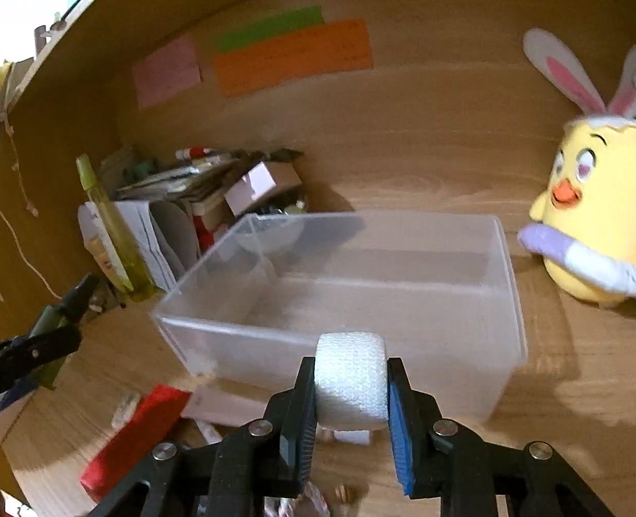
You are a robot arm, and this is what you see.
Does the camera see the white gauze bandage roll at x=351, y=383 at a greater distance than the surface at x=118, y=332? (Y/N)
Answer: N.
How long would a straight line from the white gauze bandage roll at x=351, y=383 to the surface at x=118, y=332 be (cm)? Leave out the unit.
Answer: 37.8
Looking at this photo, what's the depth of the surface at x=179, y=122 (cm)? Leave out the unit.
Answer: 43.3
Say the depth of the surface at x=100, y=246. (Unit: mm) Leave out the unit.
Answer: 374
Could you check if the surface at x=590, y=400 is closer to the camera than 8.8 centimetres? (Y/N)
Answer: N.
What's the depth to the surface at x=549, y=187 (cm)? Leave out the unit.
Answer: 24.4
